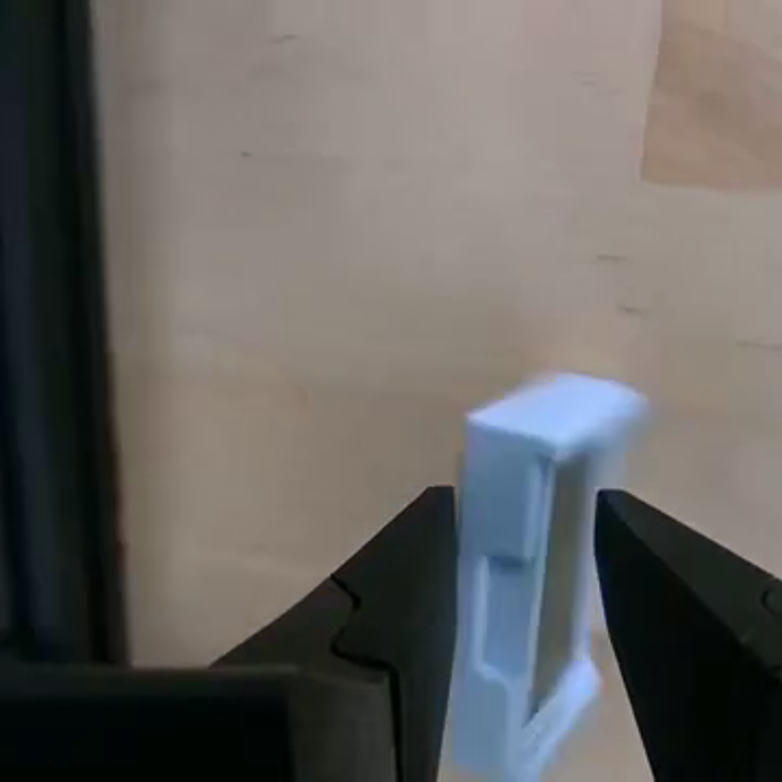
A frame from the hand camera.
What three-part shift, in the hand's frame, reaches the black frame rail at (20, 326), in centimetres? Roughly is fine. Reply in plain English. Expressed in the hand's own frame, the displacement to the black frame rail at (20, 326) is 9 centimeters to the left, 2 centimeters up and 3 centimeters forward.
